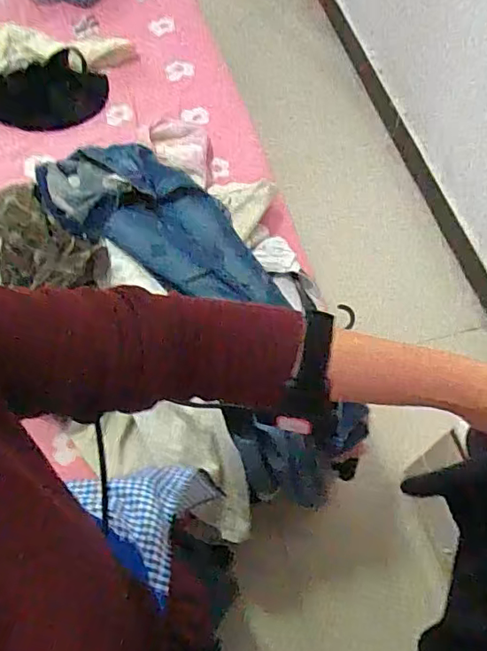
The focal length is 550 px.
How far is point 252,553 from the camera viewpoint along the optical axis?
57.82 inches

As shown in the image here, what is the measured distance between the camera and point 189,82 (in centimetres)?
162.3

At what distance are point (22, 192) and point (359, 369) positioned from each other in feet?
3.328

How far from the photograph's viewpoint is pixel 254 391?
41.5cm

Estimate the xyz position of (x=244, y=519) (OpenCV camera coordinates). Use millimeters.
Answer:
(2, 397, 1113)

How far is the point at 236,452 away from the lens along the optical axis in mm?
1063

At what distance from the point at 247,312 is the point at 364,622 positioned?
121.4cm

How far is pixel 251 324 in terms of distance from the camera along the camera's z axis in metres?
0.420

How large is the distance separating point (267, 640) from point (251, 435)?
672 mm

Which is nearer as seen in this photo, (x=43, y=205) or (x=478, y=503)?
(x=478, y=503)

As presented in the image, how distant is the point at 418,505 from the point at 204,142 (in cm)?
105.3

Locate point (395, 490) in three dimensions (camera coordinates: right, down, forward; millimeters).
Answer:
(387, 422, 1398)

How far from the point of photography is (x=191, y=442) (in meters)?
1.057

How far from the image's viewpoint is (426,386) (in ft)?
1.330

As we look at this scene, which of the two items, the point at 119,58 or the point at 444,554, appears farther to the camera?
the point at 119,58

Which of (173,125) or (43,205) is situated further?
(173,125)

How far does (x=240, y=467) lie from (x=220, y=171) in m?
0.731

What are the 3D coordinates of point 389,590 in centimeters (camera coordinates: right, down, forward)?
(36.1, 65.5, 135.0)

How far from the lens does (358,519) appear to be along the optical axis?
1.436m

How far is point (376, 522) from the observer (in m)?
1.411

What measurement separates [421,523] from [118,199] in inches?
41.78

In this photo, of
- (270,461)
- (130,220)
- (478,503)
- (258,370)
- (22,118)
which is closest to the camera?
(258,370)

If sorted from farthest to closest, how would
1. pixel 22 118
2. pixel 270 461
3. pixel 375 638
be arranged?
pixel 22 118, pixel 375 638, pixel 270 461
